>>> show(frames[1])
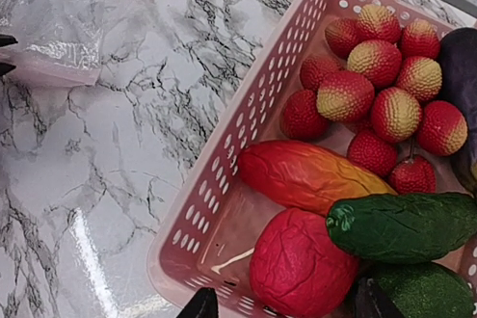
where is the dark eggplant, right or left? right
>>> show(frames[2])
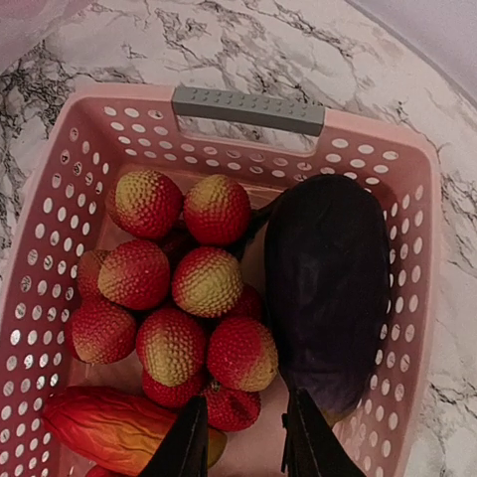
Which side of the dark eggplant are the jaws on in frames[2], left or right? left
